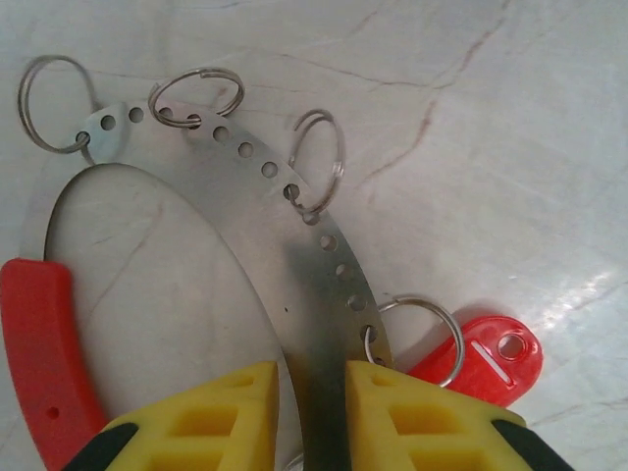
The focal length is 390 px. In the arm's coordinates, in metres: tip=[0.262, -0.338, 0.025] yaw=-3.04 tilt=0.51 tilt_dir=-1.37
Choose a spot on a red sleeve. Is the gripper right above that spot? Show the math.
Red sleeve: at (34, 343)
Going straight down, the gripper lands at: (312, 375)
Gap right in the image ~ -0.073 m
Gap up in the image ~ 0.007 m
Image right, in the arm's axes = (cos(yaw), sin(yaw)) = (cos(-3.04), sin(-3.04)) = (-0.995, -0.101)
Image up, in the arm's axes = (-sin(yaw), cos(yaw)) = (0.101, -0.995)
Move = gap right * image right + gap up * image up = -0.073 * (-0.995, -0.101) + 0.007 * (0.101, -0.995) = (0.073, 0.000) m
Target = tip + move = (0.262, -0.338) + (0.073, 0.000) = (0.335, -0.338) m
Distance to move = sqrt(0.073**2 + 0.000**2) = 0.073 m
Lined up (within 0.02 m)? 0.073 >= 0.02, so no
